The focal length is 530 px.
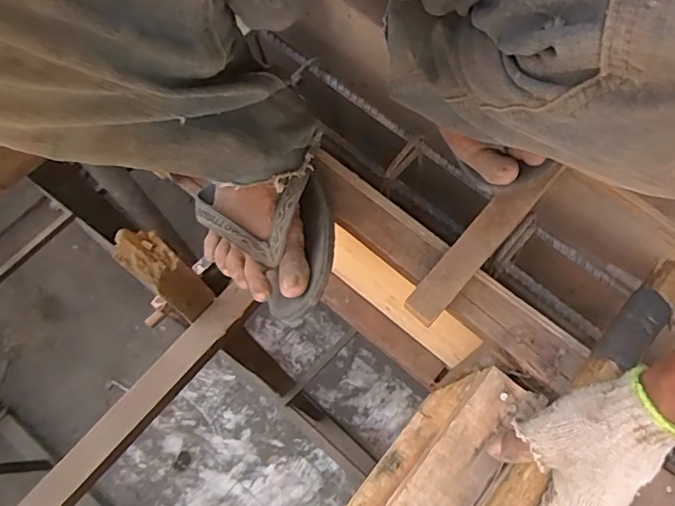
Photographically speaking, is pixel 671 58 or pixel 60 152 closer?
pixel 671 58

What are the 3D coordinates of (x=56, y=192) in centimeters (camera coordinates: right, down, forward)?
(-70.8, -15.4, 137.8)

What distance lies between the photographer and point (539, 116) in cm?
26.7

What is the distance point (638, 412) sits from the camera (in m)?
0.332

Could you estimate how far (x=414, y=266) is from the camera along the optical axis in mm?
494

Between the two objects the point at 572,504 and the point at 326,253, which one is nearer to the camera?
the point at 572,504

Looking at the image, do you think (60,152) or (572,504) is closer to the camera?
(60,152)

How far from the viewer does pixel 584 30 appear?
0.193 meters

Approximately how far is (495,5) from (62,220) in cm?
224.0

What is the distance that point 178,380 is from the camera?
87.6 cm

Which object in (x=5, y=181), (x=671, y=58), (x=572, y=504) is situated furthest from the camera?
(x=5, y=181)

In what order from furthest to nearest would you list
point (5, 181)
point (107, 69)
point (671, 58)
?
point (5, 181) → point (107, 69) → point (671, 58)

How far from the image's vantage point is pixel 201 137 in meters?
0.359

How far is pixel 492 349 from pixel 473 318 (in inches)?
1.51

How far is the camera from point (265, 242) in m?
0.467

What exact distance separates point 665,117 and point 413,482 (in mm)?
340

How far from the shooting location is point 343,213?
0.507 m

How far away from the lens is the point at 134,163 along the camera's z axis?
32.1 centimetres

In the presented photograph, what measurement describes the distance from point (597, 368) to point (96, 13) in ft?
1.287

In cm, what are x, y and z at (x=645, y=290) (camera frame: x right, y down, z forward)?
(24.4, 3.0, 40.4)

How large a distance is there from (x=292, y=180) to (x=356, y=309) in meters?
0.389

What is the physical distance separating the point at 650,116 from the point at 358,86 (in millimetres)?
501

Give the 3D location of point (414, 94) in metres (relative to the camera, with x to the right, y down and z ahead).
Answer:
(0.071, -0.145, 0.479)
